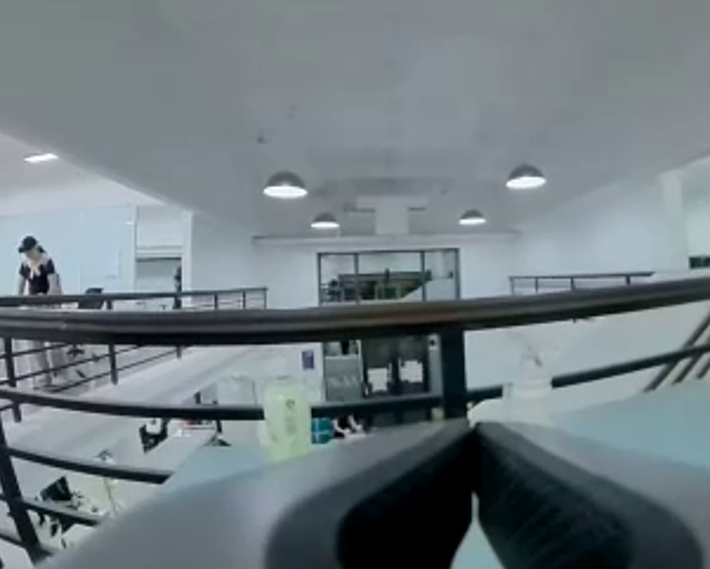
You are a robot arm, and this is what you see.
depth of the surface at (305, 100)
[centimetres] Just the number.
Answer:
453.1
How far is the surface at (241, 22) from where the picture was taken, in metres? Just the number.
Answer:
3.098
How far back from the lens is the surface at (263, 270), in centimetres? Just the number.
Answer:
764.8
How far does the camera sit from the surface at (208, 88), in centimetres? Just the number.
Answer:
415.4
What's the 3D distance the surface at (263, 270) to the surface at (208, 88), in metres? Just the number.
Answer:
4.058
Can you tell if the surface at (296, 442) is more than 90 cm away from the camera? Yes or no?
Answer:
No
